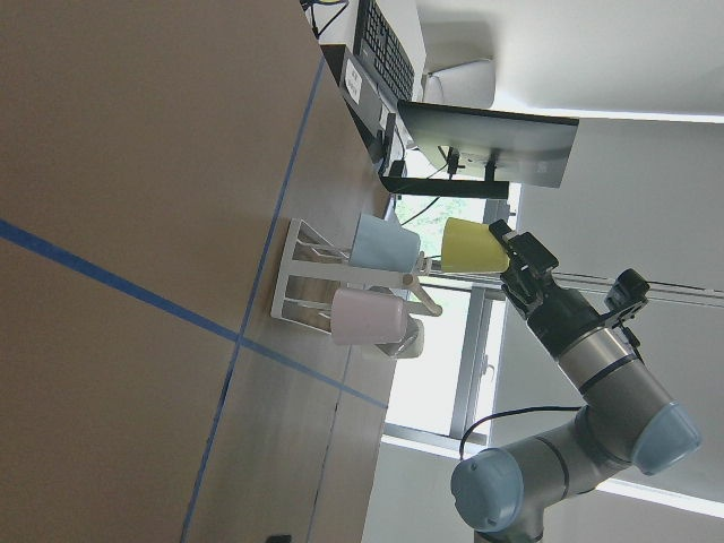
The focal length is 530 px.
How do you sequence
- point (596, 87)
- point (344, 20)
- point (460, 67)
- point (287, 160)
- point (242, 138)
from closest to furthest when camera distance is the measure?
1. point (242, 138)
2. point (287, 160)
3. point (344, 20)
4. point (460, 67)
5. point (596, 87)

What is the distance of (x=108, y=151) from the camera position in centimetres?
38.6

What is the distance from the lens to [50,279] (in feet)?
1.16

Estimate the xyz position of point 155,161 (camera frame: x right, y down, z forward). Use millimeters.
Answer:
(-171, -94, 435)

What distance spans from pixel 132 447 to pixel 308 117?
44.9cm

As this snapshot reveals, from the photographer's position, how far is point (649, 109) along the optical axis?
2555 mm

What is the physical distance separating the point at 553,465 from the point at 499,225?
0.28m

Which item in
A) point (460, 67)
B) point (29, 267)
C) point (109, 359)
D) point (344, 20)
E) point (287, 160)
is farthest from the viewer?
point (460, 67)

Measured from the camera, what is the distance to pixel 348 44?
1.06 meters

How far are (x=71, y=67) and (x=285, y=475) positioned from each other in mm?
606

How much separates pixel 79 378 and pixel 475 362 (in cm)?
240.3

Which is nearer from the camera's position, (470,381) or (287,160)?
(287,160)

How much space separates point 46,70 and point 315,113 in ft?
1.35

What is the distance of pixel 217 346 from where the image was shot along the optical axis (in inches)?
21.92

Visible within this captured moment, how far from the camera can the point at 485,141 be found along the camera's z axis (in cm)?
102.9

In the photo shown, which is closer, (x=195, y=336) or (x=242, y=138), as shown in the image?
(x=195, y=336)

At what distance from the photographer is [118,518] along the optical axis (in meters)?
0.45

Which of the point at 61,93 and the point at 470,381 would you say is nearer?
the point at 61,93

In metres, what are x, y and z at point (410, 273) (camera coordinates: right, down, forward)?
(0.060, -0.002, 0.668)

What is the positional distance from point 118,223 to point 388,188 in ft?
2.83

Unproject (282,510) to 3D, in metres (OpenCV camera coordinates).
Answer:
(-0.118, 0.348, 0.773)

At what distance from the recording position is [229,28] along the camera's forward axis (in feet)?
1.66

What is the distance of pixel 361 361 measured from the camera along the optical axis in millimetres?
1061
